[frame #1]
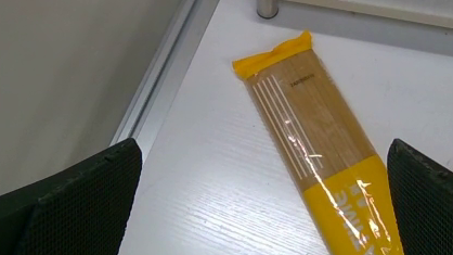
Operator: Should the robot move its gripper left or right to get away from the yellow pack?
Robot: left
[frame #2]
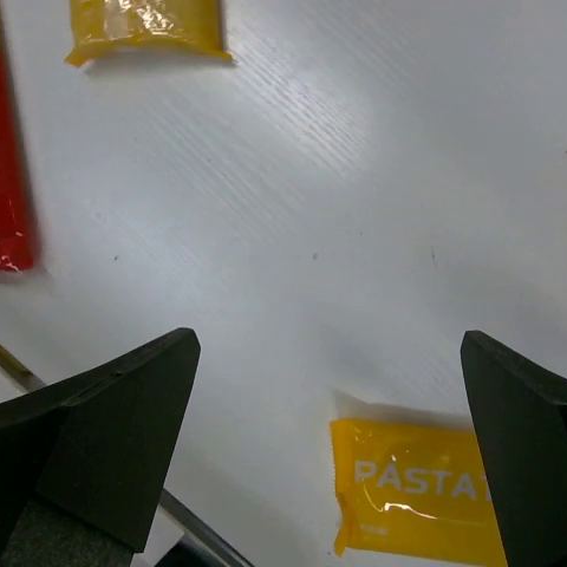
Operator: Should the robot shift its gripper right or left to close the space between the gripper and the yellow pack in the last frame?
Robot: left
